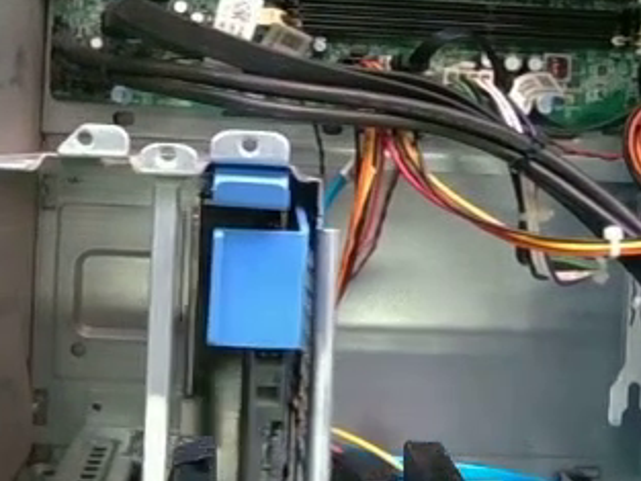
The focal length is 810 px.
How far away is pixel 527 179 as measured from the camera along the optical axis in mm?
275

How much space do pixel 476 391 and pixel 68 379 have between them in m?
0.170

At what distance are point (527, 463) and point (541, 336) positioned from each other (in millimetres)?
54

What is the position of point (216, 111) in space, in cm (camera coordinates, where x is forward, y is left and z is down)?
(32.1, 4.2, -5.2)

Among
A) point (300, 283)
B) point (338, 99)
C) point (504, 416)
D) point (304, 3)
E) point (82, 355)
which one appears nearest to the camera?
point (300, 283)

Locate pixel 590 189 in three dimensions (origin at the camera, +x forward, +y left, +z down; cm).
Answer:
(26.1, -8.5, -1.7)

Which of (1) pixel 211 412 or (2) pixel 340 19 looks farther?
(2) pixel 340 19

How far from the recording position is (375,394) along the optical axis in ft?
1.148

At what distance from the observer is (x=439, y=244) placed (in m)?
0.347

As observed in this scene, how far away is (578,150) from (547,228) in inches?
2.54

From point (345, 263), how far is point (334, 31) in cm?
9.6

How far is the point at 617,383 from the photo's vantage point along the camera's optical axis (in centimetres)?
29.8

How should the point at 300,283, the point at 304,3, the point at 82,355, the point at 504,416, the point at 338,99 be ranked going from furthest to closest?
the point at 504,416 → the point at 82,355 → the point at 304,3 → the point at 338,99 → the point at 300,283

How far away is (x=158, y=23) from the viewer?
245 mm

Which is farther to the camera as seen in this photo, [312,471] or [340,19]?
[340,19]

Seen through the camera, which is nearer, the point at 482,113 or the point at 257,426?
the point at 257,426

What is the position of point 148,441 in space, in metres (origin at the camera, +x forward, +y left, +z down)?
(0.186, 0.039, 0.045)

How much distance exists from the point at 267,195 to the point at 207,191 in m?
0.015

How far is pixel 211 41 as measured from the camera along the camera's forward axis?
0.243 metres

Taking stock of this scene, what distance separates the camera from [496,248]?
350 mm

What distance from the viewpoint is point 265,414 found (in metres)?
0.189

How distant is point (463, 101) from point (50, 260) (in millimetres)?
176

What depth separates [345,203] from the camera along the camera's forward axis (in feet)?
0.905
